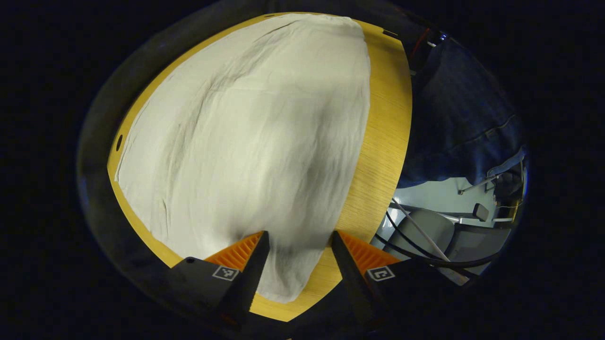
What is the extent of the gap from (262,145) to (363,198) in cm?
11.3

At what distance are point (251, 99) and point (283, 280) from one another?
231 mm

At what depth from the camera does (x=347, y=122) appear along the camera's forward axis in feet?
0.463

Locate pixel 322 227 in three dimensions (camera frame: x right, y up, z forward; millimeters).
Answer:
(20, -58, 133)

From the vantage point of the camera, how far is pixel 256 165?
133 mm

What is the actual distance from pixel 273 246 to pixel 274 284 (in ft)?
0.216

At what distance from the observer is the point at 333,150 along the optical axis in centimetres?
13.7

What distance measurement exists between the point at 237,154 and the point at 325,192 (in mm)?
92

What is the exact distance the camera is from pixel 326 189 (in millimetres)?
134

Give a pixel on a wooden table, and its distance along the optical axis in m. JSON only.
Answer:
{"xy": [385, 141], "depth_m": 0.142}

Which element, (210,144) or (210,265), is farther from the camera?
(210,144)

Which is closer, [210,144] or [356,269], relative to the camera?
[356,269]

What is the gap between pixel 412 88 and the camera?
0.156 m

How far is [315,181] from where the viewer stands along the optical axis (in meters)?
0.134

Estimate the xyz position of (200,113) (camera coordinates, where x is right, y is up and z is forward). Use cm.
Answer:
(-12.0, 8.0, 13.8)

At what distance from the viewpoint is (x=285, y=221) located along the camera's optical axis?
13.1 centimetres

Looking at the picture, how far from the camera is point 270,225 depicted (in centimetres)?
13.2
